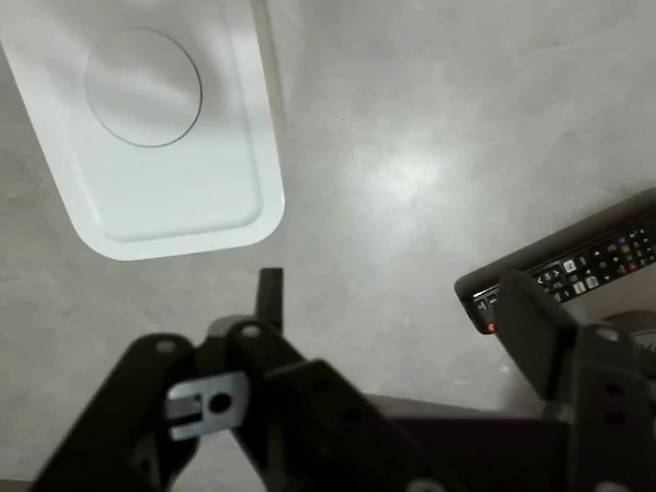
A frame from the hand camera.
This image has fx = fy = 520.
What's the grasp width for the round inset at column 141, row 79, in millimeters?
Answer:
52 mm
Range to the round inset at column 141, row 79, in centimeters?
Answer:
22.5 cm
